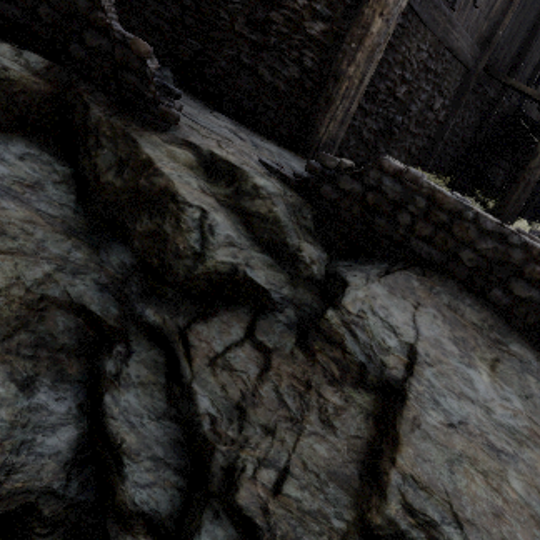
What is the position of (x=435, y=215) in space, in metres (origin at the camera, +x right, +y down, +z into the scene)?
(1.60, -0.51, 5.11)

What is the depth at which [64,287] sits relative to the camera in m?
4.74

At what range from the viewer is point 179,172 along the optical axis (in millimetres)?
5135

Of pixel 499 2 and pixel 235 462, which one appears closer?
pixel 235 462

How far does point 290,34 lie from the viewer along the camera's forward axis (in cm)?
783

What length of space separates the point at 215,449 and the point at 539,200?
1163 centimetres

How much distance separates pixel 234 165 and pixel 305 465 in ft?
9.86

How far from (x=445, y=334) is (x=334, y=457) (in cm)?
153

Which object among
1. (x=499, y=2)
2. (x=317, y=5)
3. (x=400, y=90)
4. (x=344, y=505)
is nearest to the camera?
(x=344, y=505)

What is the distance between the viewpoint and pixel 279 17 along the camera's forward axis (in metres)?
7.93

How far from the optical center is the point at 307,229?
5.51 m

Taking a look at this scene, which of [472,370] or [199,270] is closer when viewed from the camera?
[472,370]

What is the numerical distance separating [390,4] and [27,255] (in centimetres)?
544

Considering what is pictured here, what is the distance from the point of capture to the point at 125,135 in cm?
514

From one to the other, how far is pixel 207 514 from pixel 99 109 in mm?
3880

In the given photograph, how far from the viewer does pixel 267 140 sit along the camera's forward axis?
744cm

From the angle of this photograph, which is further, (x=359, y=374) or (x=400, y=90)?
(x=400, y=90)

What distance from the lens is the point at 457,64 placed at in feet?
34.5

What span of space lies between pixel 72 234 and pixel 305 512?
321 cm

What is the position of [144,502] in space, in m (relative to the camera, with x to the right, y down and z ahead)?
(-0.99, 1.84, 4.11)

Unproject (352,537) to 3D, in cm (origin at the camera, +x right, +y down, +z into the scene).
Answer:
(58, 188, 356)

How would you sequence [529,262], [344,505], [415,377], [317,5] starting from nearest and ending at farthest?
1. [344,505]
2. [415,377]
3. [529,262]
4. [317,5]

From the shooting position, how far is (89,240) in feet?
17.0
